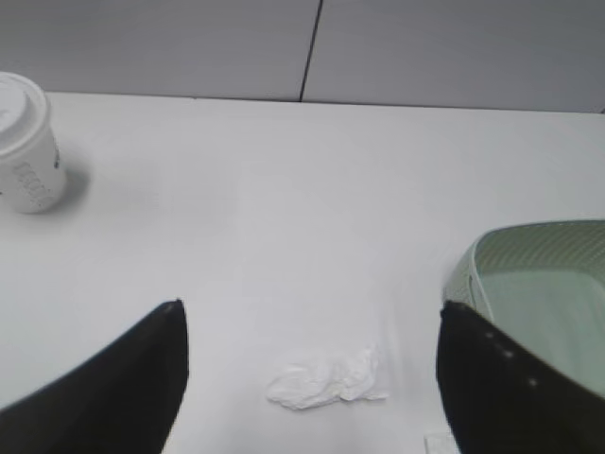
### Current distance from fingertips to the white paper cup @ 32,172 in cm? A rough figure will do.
about 37 cm

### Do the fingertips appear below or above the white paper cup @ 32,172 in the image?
below

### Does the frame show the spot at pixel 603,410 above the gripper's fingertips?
no

